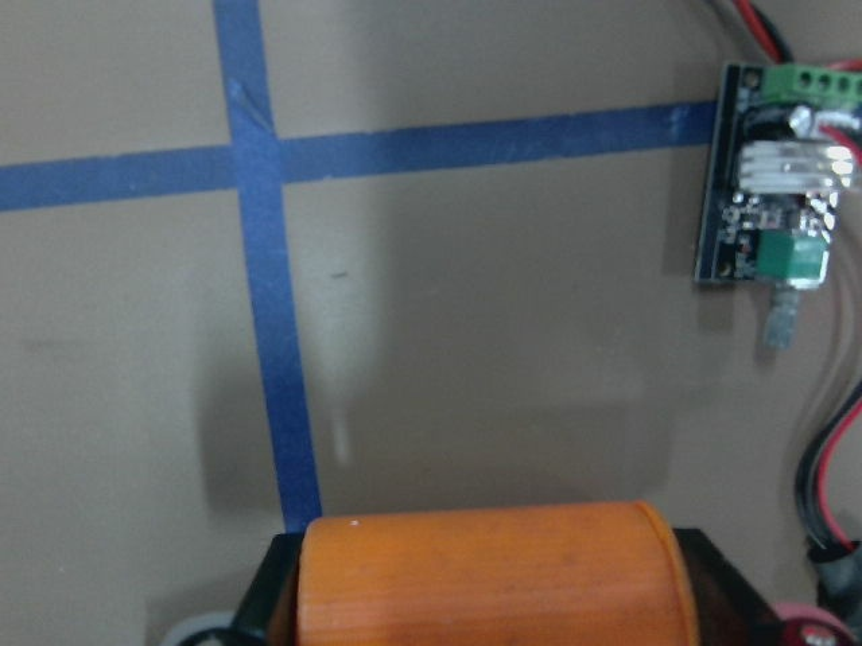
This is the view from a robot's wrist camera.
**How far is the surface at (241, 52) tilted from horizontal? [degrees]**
~0°

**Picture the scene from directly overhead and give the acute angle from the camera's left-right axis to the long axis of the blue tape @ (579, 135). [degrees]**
~6°

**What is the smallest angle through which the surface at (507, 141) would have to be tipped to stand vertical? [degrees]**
~90°

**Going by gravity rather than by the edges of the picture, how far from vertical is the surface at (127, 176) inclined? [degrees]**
~90°

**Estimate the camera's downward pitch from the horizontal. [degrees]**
~79°

